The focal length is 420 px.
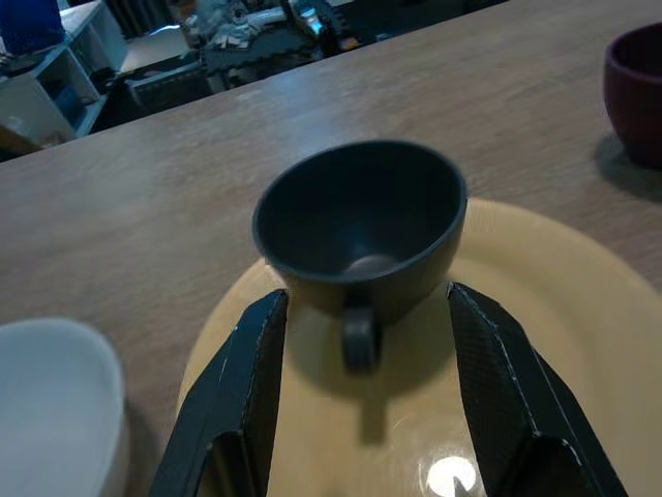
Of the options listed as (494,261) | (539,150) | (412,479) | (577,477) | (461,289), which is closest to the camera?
(577,477)

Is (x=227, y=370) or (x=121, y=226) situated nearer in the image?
(x=227, y=370)

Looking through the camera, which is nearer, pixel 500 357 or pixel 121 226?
pixel 500 357

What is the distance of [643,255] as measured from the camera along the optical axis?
235 millimetres

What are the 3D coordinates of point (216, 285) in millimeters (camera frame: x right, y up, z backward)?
(-85, -24, -292)

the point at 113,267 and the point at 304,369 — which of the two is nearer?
the point at 304,369

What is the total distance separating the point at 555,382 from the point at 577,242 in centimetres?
18.4

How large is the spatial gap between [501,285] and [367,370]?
9.3cm

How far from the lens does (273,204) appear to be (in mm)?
224

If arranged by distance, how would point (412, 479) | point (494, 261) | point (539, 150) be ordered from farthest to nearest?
point (539, 150)
point (494, 261)
point (412, 479)

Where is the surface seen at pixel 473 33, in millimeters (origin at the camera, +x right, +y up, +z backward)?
(155, 255, -503)

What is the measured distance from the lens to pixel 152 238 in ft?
1.14

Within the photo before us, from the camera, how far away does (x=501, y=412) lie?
0.08 metres

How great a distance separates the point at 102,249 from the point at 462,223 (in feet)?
0.99

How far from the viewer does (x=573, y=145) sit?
1.025 ft

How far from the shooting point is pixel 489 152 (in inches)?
13.09

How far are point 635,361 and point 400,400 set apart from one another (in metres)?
0.10

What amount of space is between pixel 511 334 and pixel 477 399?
1.6 centimetres

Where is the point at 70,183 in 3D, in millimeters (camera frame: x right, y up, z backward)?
(-290, 72, -455)

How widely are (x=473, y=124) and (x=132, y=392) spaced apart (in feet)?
1.06

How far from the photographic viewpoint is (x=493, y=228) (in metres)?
0.25

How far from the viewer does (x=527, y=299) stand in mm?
211

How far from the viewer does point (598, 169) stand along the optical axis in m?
0.29
